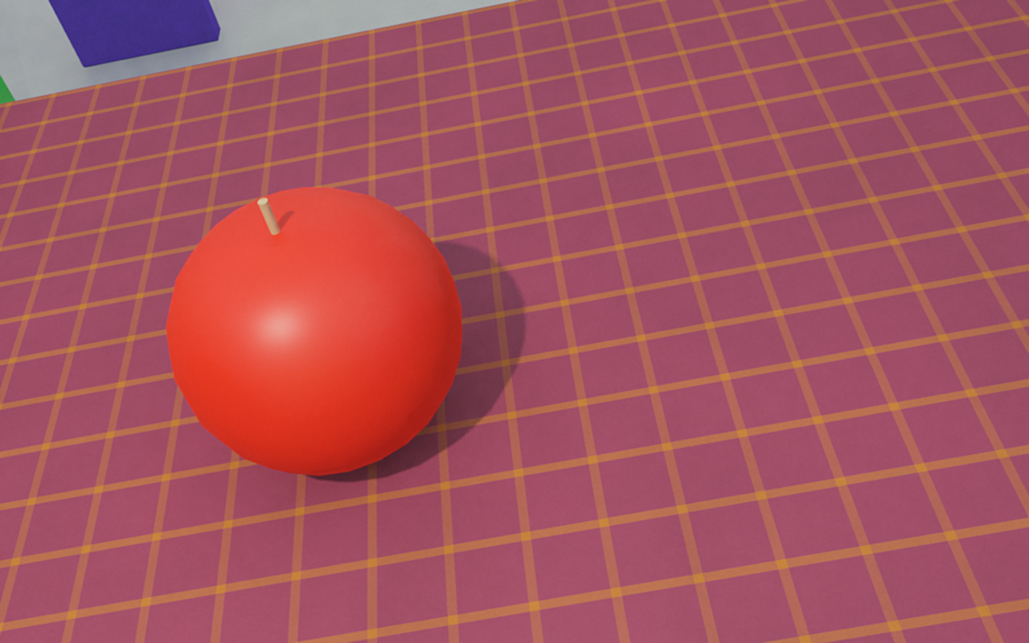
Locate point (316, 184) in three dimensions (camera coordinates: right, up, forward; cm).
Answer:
(-7.6, 5.2, 42.0)

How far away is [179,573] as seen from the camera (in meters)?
0.306

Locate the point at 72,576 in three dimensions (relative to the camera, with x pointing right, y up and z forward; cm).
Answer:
(-12.5, -7.2, 31.2)

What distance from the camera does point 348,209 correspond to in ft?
0.954

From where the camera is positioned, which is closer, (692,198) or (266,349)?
(266,349)

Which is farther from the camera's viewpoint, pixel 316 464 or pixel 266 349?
pixel 316 464

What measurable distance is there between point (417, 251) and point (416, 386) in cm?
3.6

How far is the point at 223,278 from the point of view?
0.913ft

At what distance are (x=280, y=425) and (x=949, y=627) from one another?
0.554ft

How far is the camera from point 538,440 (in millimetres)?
318

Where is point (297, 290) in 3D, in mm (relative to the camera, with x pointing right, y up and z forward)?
(-54, 8, 272)

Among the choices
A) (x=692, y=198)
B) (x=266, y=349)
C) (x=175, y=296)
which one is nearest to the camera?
(x=266, y=349)

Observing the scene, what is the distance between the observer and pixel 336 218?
0.939 ft

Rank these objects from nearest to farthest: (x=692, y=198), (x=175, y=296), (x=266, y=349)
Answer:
(x=266, y=349), (x=175, y=296), (x=692, y=198)

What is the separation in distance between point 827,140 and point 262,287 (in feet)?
0.706

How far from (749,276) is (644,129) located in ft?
0.287

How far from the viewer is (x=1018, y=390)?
302 millimetres

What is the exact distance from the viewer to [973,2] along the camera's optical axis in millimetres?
431

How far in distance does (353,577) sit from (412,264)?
8.6 centimetres

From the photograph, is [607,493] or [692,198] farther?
[692,198]

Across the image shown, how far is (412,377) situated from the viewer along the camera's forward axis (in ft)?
0.932

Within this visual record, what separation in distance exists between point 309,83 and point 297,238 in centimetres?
21.0

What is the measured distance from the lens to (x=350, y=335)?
272 mm
